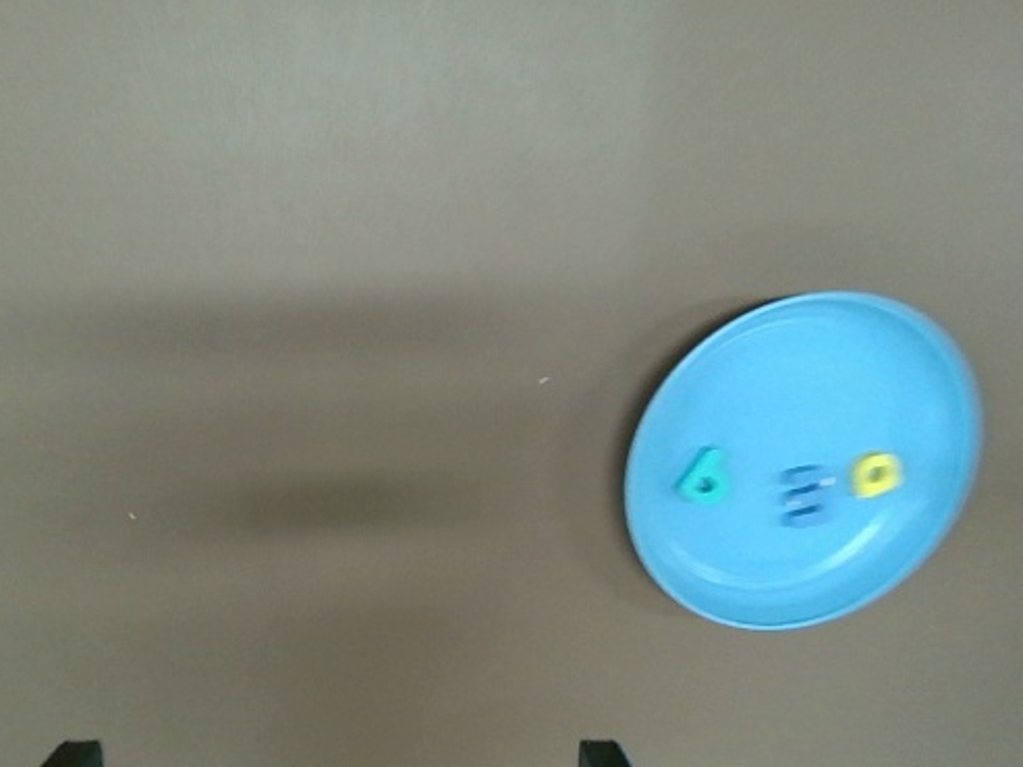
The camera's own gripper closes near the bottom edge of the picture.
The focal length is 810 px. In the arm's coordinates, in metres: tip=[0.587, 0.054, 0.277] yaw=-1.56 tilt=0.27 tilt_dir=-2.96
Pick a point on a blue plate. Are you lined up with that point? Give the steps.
Blue plate: pixel (806, 455)
Spot straight below the gripper: (347, 389)
Gap right in the picture ≈ 0.257 m
Gap up in the picture ≈ -0.048 m
Picture right, in the arm's axes = (cos(yaw), sin(yaw)) = (cos(-1.56), sin(-1.56)) = (0.011, -1.000)
Picture up, in the arm's axes = (-sin(yaw), cos(yaw)) = (1.000, 0.011)
Move = gap right · picture right + gap up · picture up = 0.257 · (0.011, -1.000) + (-0.048) · (1.000, 0.011) = (-0.045, -0.258) m
Target = tip + move = (0.587, 0.054) + (-0.045, -0.258) = (0.542, -0.204) m
Distance to move = √((-0.045)² + (-0.258)²) = 0.262 m
Lined up (within 0.02 m)? 0.262 ≥ 0.02, so no
